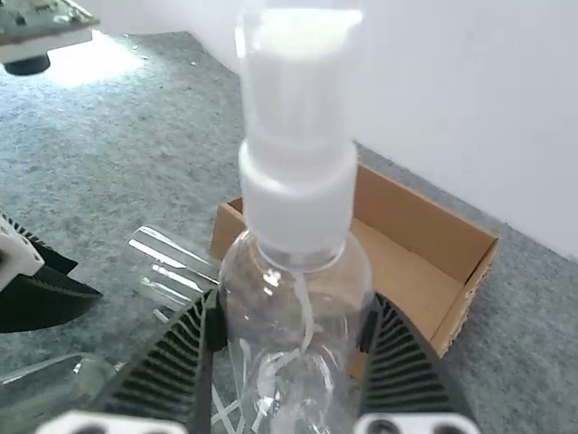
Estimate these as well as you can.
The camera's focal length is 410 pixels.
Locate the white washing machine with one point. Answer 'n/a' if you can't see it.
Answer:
n/a
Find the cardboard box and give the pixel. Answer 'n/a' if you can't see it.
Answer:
(424, 262)
